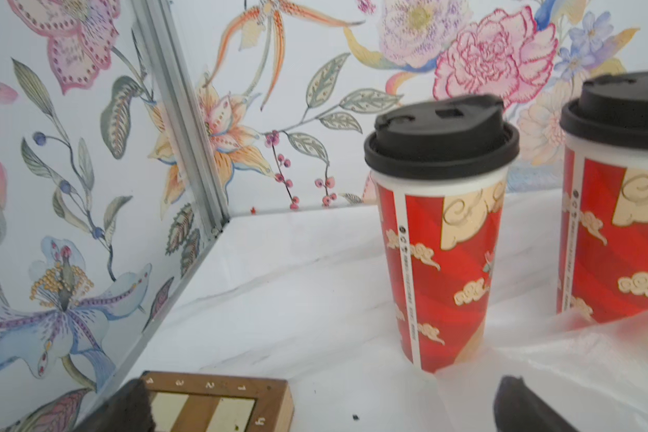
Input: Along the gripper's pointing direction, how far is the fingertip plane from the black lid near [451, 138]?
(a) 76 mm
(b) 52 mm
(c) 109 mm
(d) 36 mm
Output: c
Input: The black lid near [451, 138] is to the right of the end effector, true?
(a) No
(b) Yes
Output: b
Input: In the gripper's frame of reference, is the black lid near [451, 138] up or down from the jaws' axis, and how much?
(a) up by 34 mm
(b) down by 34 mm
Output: a
